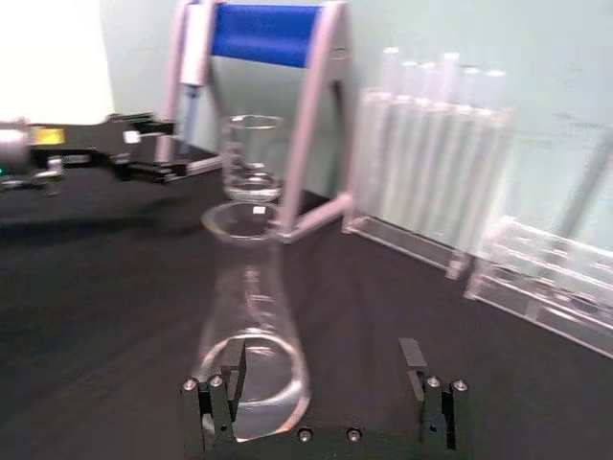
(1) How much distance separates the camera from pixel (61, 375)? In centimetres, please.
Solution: About 28.1 cm.
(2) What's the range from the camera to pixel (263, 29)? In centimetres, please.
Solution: About 46.2 cm.
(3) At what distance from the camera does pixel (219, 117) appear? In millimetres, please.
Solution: About 672 mm.
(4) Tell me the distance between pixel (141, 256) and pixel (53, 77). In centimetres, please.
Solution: About 68.9 cm.
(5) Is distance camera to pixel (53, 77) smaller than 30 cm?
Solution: No.
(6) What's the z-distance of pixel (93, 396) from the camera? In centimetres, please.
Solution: About 26.7 cm.
